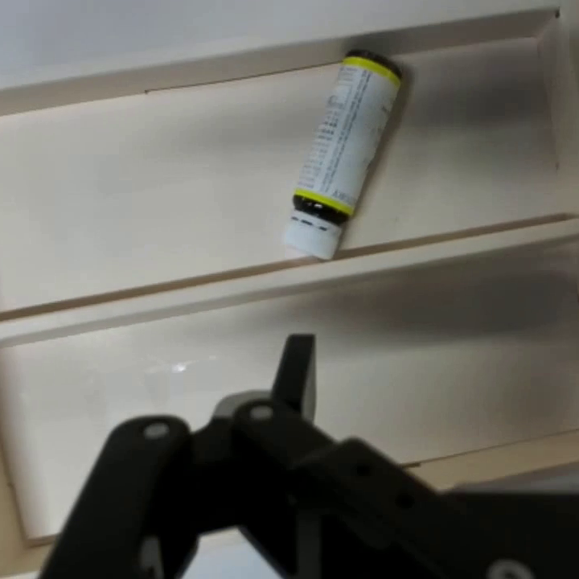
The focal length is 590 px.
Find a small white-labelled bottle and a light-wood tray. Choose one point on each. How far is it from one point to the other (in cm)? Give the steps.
Small white-labelled bottle: at (348, 136), depth ≈ 23.4 cm
Light-wood tray: at (268, 281), depth ≈ 22.8 cm
Gap in the image plane ≈ 6.6 cm
Depth gap = 23.4 - 22.8 = 0.6 cm
Distance = √(gap in the image plane² + depth gap²) = √(6.6² + 0.6²) = 6.6 cm
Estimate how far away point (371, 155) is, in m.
0.24
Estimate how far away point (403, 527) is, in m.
0.08
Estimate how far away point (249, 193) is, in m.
0.24
